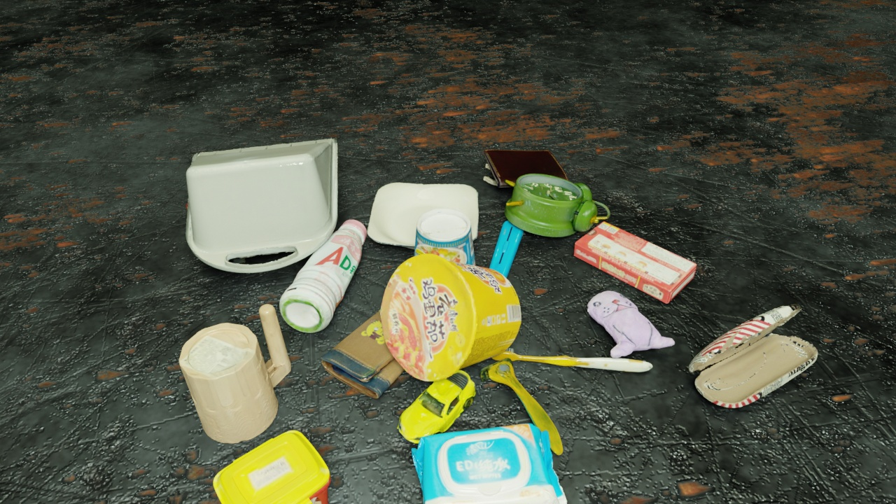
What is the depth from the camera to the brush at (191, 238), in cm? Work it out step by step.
Edge pixels: (186, 209), (245, 264)
Physical span across the line of sight ≈ 11.9 cm
Span in pixels = √((245 − 186)² + (264 − 209)²) = 81 px
Focal length ≈ 640 px
Distance = focal length × physical span / span in pixels = 640 × 11.9 / 81 = 94.0 cm
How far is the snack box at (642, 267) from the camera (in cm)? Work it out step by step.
Edge pixels: (585, 234), (685, 286)
Physical span across the line of sight ≈ 15.8 cm
Span in pixels = √((685 − 585)² + (286 − 234)²) = 113 px
Distance = focal length × physical span / span in pixels = 640 × 15.8 / 113 = 89.5 cm
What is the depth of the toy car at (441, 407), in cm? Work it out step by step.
Edge pixels: (405, 439), (469, 376)
Physical span across the line of sight ≈ 9.9 cm
Span in pixels = √((469 − 405)² + (439 − 376)²) = 90 px
Distance = focal length × physical span / span in pixels = 640 × 9.9 / 90 = 70.4 cm
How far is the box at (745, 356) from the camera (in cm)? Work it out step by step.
Edge pixels: (688, 369), (800, 309)
Physical span across the line of sight ≈ 14.5 cm
Span in pixels = √((800 − 688)² + (369 − 309)²) = 127 px
Distance = focal length × physical span / span in pixels = 640 × 14.5 / 127 = 73.1 cm
